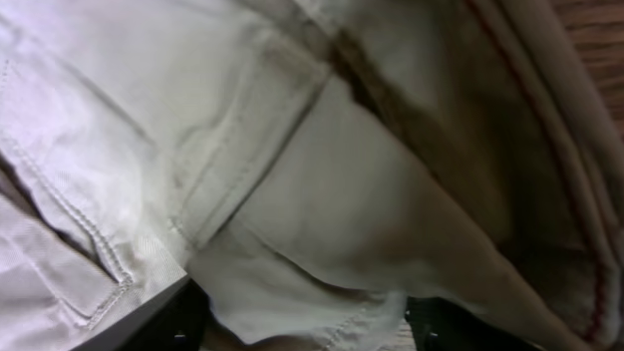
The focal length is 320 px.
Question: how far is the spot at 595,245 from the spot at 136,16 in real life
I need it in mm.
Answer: 136 mm

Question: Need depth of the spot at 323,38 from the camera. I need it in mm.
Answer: 81 mm

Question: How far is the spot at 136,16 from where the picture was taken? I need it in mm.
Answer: 93 mm

